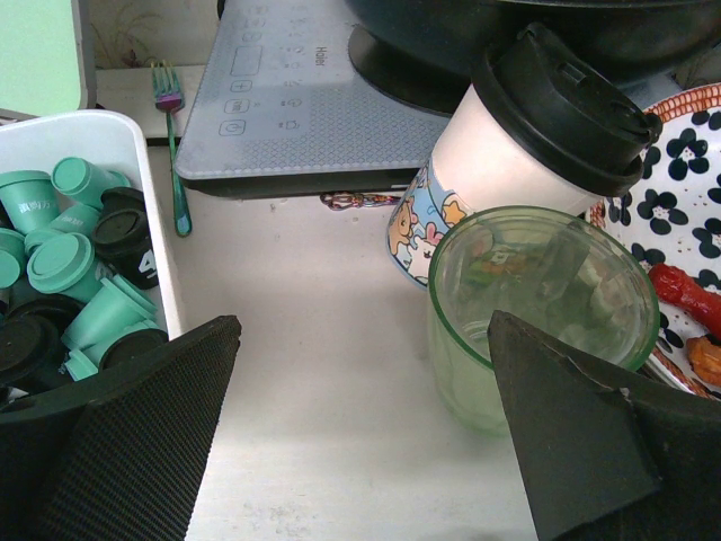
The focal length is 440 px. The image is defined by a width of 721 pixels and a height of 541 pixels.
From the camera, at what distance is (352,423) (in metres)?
0.224

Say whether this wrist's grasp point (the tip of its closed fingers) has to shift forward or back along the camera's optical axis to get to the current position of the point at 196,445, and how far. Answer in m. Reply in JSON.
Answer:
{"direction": "back", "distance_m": 0.033}

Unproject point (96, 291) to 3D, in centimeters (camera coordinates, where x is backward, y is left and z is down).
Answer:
(-24.3, 14.8, 1.0)

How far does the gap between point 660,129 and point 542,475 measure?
161 millimetres

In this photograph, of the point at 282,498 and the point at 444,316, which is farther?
the point at 282,498

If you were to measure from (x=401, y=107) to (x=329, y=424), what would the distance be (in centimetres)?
21.1

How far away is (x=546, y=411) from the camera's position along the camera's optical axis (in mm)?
104

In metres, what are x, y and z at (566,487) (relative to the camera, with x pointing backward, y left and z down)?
(-0.094, -0.044, 0.046)

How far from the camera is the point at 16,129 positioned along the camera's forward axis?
0.276 metres

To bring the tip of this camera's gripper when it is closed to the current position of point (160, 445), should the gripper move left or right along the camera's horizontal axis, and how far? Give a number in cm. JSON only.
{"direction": "left", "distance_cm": 3.8}

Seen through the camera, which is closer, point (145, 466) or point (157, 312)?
point (145, 466)

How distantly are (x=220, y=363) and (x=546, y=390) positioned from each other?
0.092 metres

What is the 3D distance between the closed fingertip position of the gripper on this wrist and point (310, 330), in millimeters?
112

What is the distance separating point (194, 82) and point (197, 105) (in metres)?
0.132

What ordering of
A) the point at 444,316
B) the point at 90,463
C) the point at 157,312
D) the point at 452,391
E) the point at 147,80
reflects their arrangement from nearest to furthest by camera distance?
the point at 90,463 < the point at 444,316 < the point at 452,391 < the point at 157,312 < the point at 147,80

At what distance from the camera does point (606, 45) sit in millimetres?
216

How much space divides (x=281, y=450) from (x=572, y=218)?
173 millimetres

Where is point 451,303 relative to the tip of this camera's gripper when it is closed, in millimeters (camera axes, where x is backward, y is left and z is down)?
(-16, -38, -7)

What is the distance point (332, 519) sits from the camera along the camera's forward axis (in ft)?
0.651

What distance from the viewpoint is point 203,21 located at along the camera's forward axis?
18.03 inches

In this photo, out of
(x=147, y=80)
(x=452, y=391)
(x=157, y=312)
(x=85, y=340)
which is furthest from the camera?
(x=147, y=80)

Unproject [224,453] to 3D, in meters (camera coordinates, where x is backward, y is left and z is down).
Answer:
(-0.216, 0.068, 0.089)

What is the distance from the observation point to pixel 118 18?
45.2 cm

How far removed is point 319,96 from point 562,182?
7.90 inches

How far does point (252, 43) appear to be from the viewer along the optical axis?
365 millimetres

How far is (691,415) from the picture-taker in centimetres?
6.4

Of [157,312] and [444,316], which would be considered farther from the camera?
[157,312]
